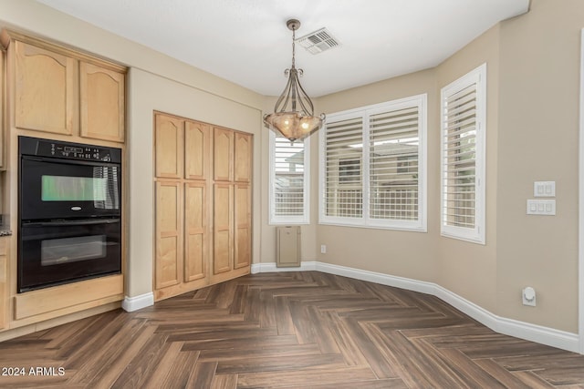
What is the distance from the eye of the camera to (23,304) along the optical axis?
247 centimetres

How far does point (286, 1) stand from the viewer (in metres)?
2.42

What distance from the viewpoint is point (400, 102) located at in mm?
3875

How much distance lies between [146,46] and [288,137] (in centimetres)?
188

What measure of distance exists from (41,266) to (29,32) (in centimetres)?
199

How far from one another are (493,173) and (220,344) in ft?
9.40

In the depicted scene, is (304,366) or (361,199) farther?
(361,199)

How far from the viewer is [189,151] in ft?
12.2

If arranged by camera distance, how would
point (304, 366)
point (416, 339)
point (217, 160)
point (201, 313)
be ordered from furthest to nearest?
1. point (217, 160)
2. point (201, 313)
3. point (416, 339)
4. point (304, 366)

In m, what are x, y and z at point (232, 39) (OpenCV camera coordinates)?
(-0.61, -1.59, 3.02)

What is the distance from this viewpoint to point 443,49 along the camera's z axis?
319 centimetres

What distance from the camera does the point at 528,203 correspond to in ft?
8.32

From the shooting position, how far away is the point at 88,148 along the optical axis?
287cm

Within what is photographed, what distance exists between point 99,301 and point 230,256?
1682 millimetres

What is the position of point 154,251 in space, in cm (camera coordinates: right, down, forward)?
(-157, 66, 336)

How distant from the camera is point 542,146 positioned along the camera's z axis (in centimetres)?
247

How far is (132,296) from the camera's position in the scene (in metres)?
3.11

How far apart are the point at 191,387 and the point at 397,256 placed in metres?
2.92

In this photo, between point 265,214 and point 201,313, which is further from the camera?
point 265,214

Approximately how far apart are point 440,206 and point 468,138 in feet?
2.82

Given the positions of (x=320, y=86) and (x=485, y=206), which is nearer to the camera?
(x=485, y=206)

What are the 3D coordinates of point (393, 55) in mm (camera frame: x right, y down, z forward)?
(1143, -1568, 3309)

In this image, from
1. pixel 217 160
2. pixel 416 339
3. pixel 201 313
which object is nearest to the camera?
pixel 416 339
